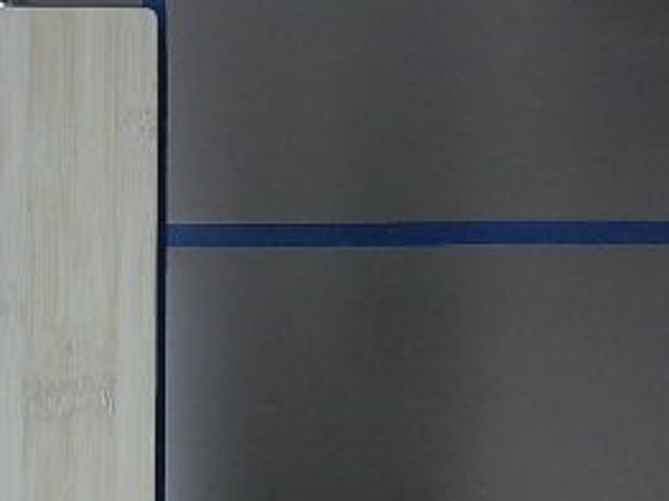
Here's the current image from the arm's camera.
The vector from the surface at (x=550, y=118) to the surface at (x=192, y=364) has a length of 184 millimeters.
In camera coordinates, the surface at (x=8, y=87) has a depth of 478 millimeters.
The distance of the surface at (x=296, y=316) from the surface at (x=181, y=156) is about 84 millimeters.
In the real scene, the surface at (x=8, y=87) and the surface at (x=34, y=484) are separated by 166 millimeters, point to point.
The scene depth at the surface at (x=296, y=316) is 503 millimeters.
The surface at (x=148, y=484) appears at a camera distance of 487 millimeters.
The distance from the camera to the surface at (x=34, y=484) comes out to 479 millimeters.
